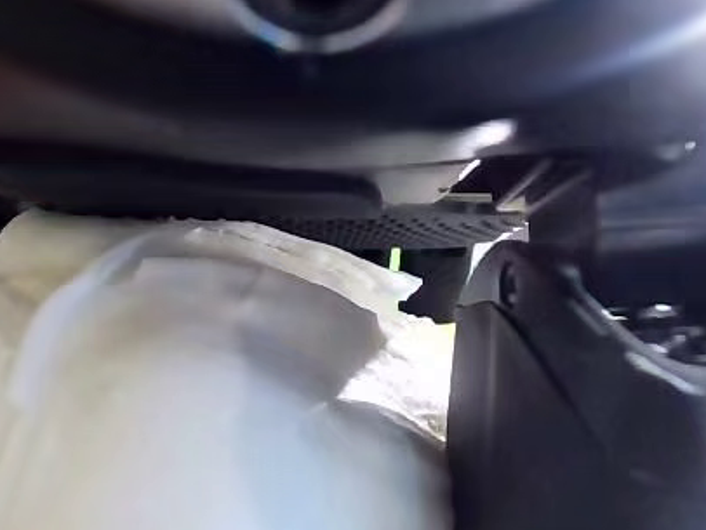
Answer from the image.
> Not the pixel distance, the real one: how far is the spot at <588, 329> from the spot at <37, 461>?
6.4 centimeters
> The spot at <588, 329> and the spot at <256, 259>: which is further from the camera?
The spot at <256, 259>
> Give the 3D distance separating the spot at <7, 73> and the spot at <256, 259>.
3.8 centimeters
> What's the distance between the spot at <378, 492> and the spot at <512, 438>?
2.1 centimeters
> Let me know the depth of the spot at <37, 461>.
6.0 centimeters
